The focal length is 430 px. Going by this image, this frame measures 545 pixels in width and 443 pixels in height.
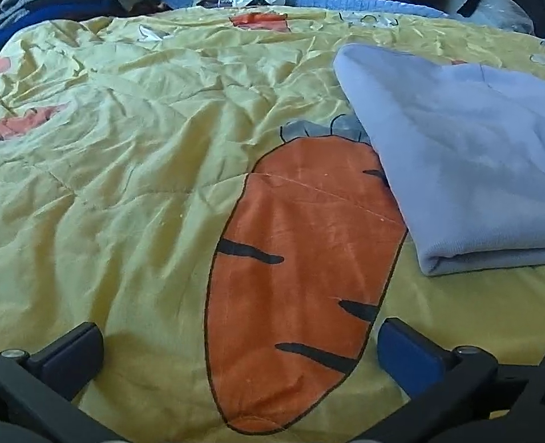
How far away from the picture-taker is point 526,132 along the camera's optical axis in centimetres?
23.2

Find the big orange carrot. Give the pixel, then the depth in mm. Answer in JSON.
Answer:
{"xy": [303, 273], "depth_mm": 177}

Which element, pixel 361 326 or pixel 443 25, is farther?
pixel 443 25

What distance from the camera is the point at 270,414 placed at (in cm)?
12.8

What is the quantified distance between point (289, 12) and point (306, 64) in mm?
315

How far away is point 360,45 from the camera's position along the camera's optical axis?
1.151ft

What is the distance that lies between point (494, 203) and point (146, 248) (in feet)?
0.529

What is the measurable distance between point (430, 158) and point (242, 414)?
0.150 metres

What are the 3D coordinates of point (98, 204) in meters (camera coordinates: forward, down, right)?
(0.210, -0.009, -0.090)

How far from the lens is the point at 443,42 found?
1.762 feet

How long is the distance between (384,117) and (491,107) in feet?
0.304

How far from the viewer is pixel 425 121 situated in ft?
0.784

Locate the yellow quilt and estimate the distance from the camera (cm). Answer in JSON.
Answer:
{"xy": [46, 186], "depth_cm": 22.3}

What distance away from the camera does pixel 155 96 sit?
1.091ft

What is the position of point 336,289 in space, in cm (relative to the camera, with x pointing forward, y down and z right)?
(17.1, 2.7, 2.6)

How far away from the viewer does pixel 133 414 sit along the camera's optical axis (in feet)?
0.402

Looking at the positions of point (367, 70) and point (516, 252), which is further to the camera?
point (367, 70)

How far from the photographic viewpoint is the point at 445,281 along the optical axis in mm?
173

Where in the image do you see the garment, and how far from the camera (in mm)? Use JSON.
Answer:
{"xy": [491, 163], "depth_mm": 213}
